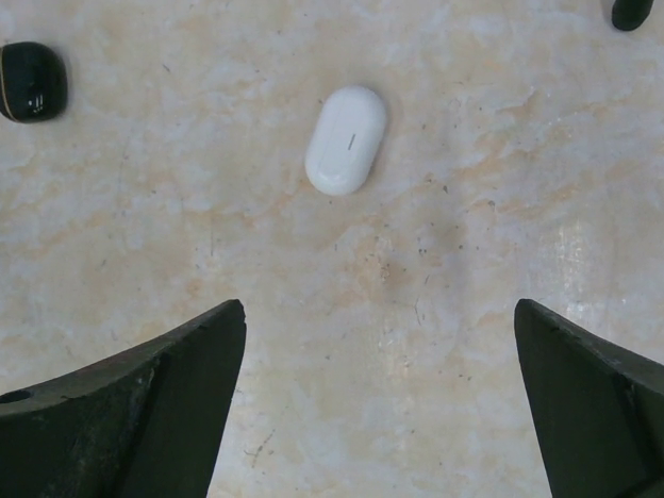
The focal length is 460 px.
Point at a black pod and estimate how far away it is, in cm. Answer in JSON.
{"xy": [26, 64], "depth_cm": 30.4}
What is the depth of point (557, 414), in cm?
11.2
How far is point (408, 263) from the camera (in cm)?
29.2
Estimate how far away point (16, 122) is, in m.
0.33
